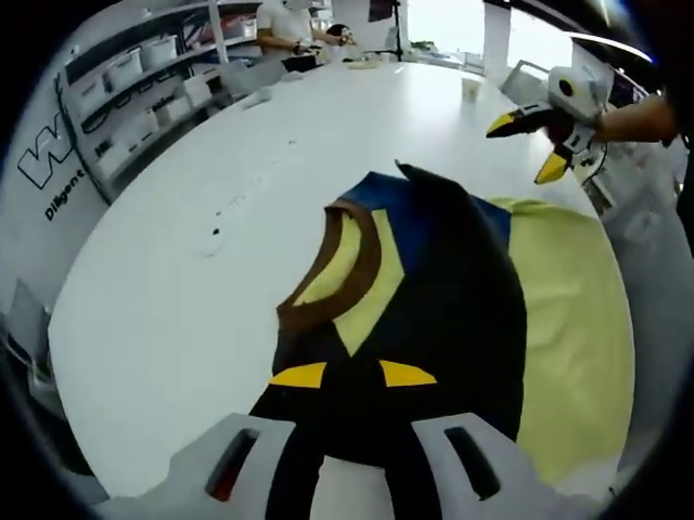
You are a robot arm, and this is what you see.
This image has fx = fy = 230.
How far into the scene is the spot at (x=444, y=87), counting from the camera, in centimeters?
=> I'd say 66.1 centimeters.
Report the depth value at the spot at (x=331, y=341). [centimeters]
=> It's roughly 16.4 centimeters from the lens.
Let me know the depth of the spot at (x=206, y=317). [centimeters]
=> Approximately 18.5 centimeters.
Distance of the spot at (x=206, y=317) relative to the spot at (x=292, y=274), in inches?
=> 3.8 inches or so.
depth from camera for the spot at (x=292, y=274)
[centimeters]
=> 20.7 centimeters from the camera.
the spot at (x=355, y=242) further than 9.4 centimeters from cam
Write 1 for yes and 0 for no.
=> 1
